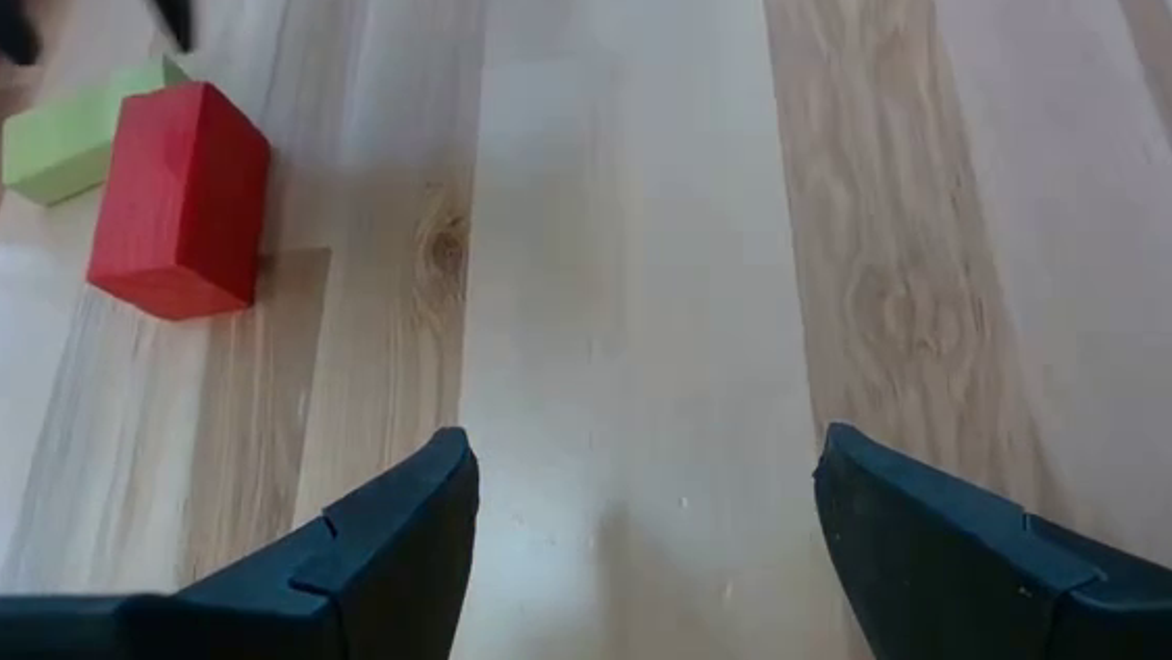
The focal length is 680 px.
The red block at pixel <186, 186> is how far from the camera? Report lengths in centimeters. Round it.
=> around 18 cm
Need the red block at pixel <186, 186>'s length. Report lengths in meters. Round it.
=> around 0.07 m
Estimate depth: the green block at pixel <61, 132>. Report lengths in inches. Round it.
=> around 9 in
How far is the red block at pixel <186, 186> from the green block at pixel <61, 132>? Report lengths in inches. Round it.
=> around 3 in
